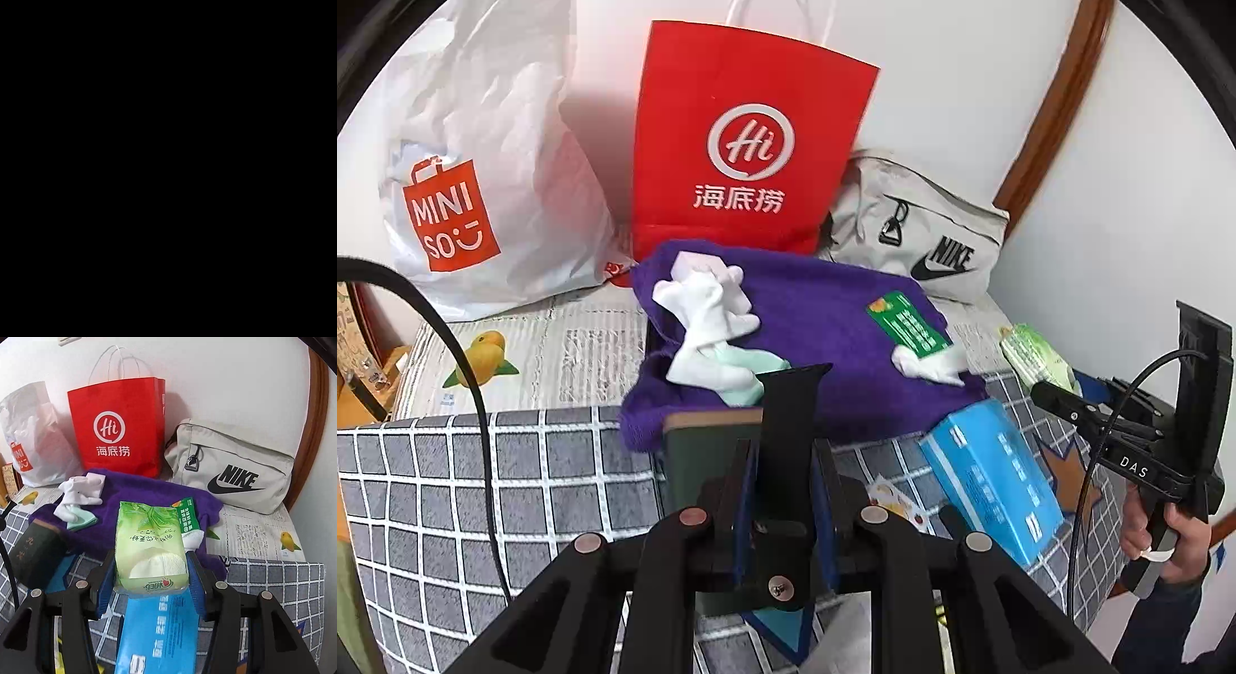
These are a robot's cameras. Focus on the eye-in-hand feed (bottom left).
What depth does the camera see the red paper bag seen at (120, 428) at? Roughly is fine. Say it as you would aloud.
Three hundred thirty-two millimetres.

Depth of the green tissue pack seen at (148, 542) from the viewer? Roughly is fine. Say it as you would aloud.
One hundred twelve millimetres.

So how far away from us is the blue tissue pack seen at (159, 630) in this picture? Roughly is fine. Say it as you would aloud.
One hundred forty-one millimetres.

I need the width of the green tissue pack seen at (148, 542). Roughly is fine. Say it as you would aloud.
Fifty millimetres.

